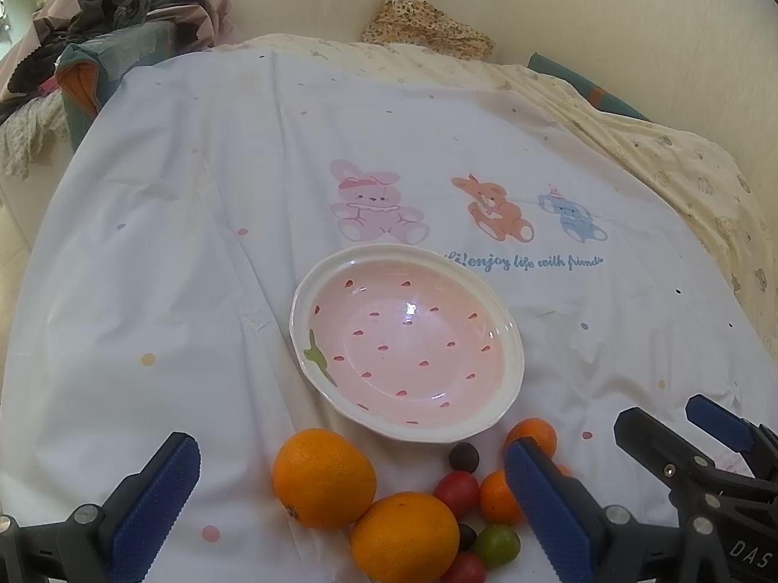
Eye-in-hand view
Q: Which is the more compact object in reality, the green fruit seen at (496, 545) or the pink strawberry-print ceramic plate seen at (399, 335)? Return JSON.
A: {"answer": "green fruit"}
Q: In the image, should the green fruit seen at (496, 545) move up or down to reach the pink strawberry-print ceramic plate seen at (399, 335)? Return JSON.
A: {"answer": "up"}
Q: Seen from the wrist camera, is moving the white cloth seen at (210, 153) toward the green fruit seen at (496, 545) a move to the right or to the left? Return JSON.
A: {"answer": "right"}
Q: In this image, would the white cloth seen at (210, 153) be right or left of the red tomato seen at (457, 488)? Return JSON.
A: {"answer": "left"}
Q: If the robot picked up the pink strawberry-print ceramic plate seen at (399, 335), which horizontal direction would it need to carry it to reach the white cloth seen at (210, 153)? Return JSON.
A: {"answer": "left"}
Q: does moving the red tomato seen at (457, 488) to the white cloth seen at (210, 153) mean bringing it closer to the camera or farther from the camera? Return JSON.
A: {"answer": "farther"}
Q: is the green fruit seen at (496, 545) farther from the camera than the pink strawberry-print ceramic plate seen at (399, 335) or closer? one word please
Return JSON.
A: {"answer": "closer"}
